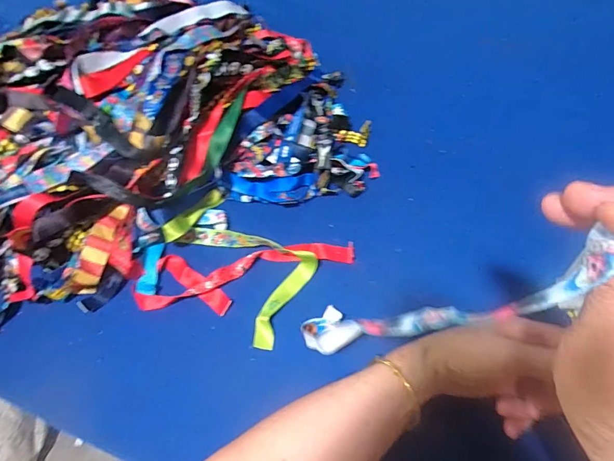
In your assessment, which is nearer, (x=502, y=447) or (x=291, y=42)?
(x=502, y=447)

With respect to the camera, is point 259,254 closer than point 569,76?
Yes

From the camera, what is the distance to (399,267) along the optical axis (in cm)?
43.5

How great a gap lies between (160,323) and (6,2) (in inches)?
33.36

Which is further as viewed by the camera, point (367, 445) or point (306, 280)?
point (306, 280)

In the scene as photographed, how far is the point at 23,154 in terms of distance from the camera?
386mm

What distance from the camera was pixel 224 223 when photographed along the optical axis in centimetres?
45.2

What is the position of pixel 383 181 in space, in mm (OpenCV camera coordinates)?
(101, -65, 483)

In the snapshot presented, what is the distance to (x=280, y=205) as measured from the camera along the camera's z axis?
1.528 ft

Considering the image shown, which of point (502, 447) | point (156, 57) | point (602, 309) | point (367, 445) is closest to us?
point (602, 309)

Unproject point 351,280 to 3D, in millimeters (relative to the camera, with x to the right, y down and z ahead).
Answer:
(53, 59, 429)

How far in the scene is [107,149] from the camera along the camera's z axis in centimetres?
38.7

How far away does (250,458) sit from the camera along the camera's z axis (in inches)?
11.38

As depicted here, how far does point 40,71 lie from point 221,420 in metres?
0.436

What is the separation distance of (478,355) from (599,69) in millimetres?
634

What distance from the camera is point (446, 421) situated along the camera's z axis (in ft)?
1.314

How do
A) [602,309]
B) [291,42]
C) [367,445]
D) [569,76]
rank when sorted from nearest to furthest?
[602,309]
[367,445]
[291,42]
[569,76]

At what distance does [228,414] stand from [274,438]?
87 millimetres

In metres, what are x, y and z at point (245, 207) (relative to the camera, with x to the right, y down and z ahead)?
(-0.077, -0.029, 0.463)

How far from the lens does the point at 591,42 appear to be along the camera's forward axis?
25.57 inches

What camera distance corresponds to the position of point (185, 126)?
0.401 meters

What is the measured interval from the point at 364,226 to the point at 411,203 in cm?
6.9

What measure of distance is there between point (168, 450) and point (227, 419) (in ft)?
0.204
